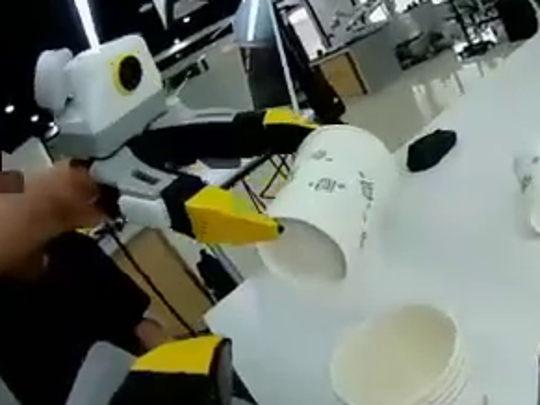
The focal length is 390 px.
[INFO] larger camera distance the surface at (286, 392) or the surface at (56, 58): The surface at (286, 392)
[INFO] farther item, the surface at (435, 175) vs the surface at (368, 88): The surface at (368, 88)
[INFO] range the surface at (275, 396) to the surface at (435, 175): 384 mm
